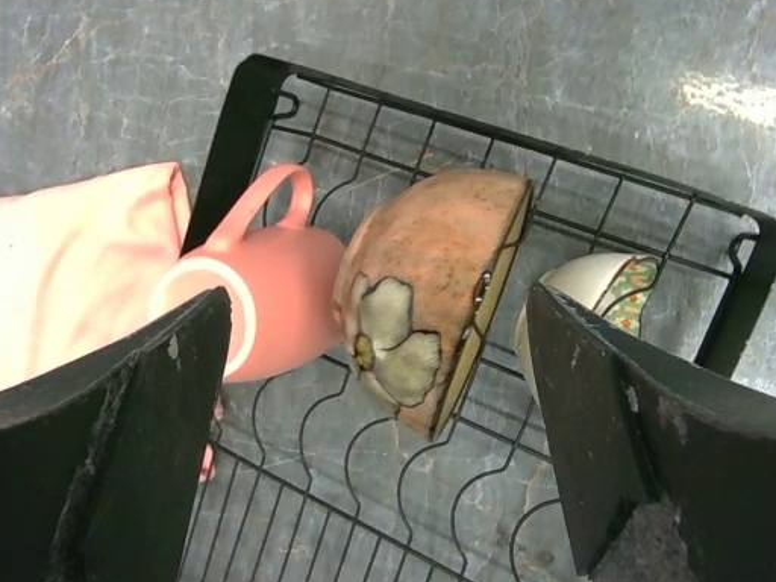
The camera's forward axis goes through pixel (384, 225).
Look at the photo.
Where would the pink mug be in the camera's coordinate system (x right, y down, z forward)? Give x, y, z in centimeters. -5.1, 2.2, 28.2
